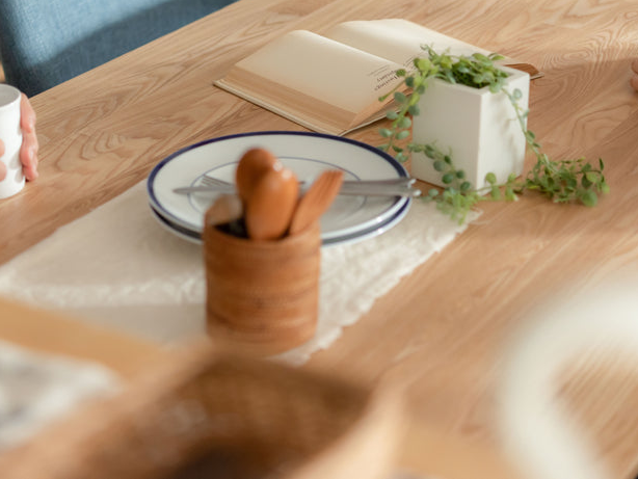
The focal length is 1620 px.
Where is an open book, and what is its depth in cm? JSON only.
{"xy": [336, 73], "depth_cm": 167.6}
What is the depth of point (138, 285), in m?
1.366
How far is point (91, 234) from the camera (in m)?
1.443
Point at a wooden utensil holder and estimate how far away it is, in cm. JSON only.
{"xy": [262, 289], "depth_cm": 122.4}
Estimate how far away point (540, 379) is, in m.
1.242
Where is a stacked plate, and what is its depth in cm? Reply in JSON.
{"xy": [291, 157], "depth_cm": 152.9}
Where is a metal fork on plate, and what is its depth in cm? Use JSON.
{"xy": [346, 186], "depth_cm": 143.3}
